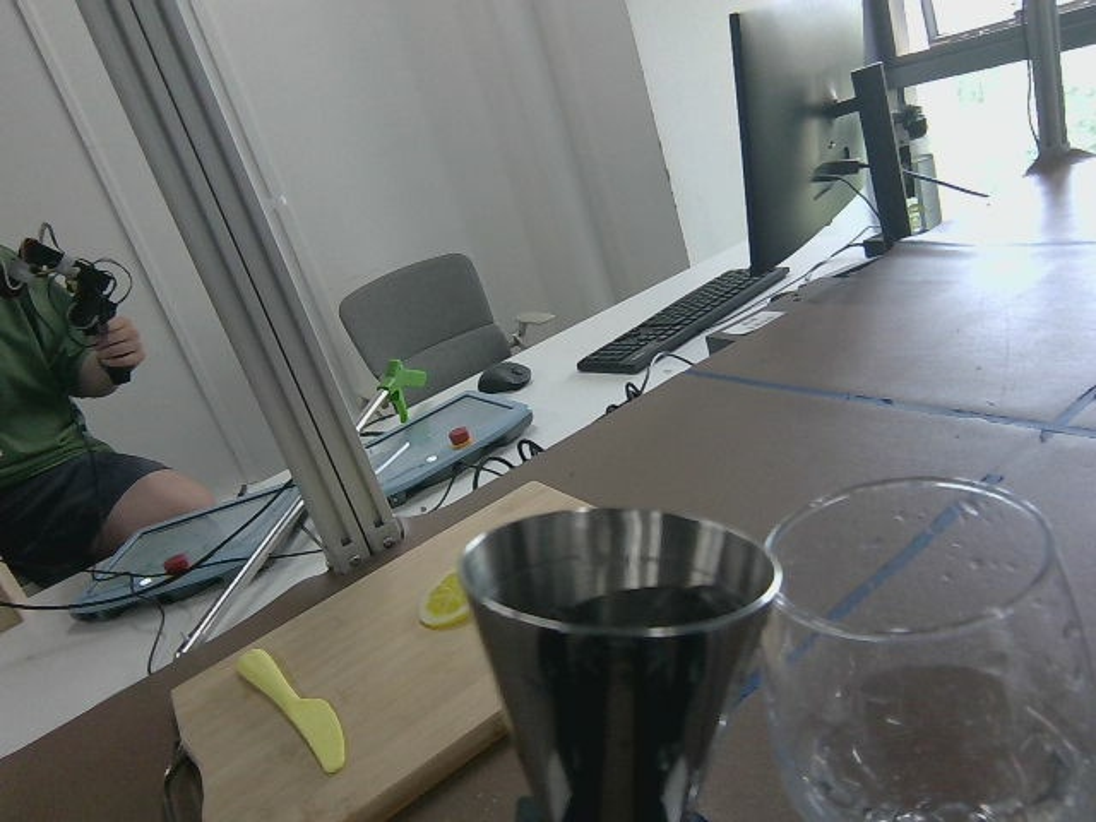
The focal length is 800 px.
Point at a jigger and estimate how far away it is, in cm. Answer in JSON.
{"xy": [617, 687], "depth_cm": 15.8}
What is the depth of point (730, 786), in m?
0.38
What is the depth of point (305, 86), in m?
2.54
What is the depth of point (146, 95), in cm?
57.2
